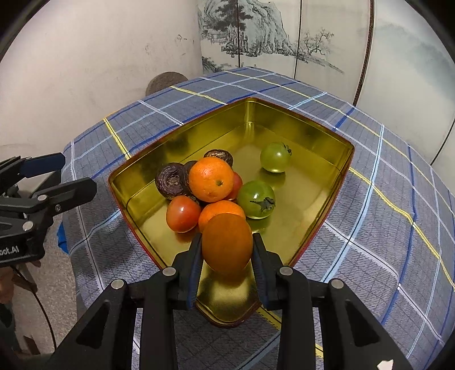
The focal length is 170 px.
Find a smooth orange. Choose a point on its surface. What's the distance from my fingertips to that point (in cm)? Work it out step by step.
Where the fingertips would meet: pixel (227, 240), depth ~ 12.9 cm
Smooth orange: pixel (226, 235), depth ~ 9.9 cm
Forward = object depth - fingertip depth = 9.9 - 12.9 = -3.0 cm
Right of the fingertips ~ -0.1 cm
Down from the fingertips ~ -1.2 cm
Distance = sqrt(forward**2 + right**2 + down**2) = sqrt((-3.0)**2 + (-0.1)**2 + (-1.2)**2) = 3.2 cm
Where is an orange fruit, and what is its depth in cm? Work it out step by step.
Position in the image: (210, 178)
Edges: (211, 156), (211, 202)
Apparent span = 202 - 156 = 46 px
True span ~ 3.7 cm
Depth = focal length * true span / apparent span = 170 * 3.7 / 46 = 13.7 cm
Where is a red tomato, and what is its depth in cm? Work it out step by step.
Position in the image: (184, 211)
Edges: (177, 232), (188, 197)
Apparent span = sqrt((188 - 177)**2 + (232 - 197)**2) = 37 px
True span ~ 3.3 cm
Depth = focal length * true span / apparent span = 170 * 3.3 / 37 = 15.2 cm
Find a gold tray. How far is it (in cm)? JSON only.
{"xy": [241, 127], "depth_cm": 26.4}
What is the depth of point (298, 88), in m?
0.414
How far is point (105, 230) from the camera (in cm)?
16.4
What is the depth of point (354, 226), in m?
0.156
